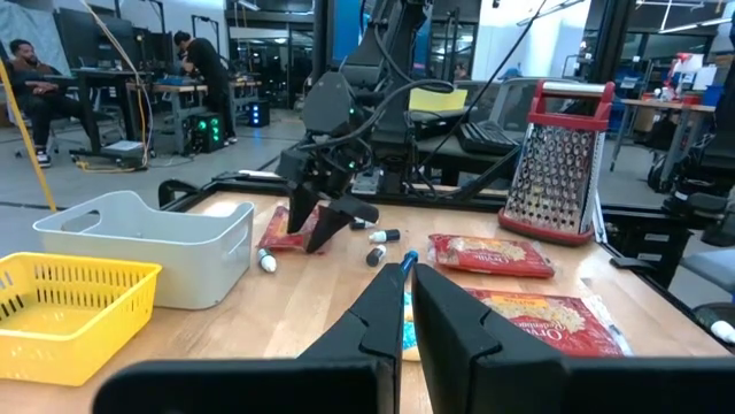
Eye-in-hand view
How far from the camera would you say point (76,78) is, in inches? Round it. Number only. 139
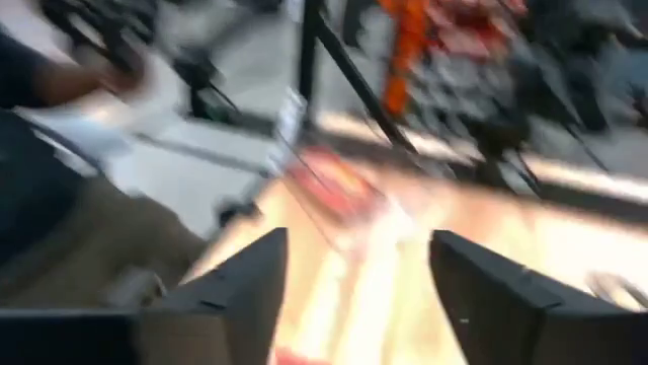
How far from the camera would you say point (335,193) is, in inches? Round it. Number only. 20
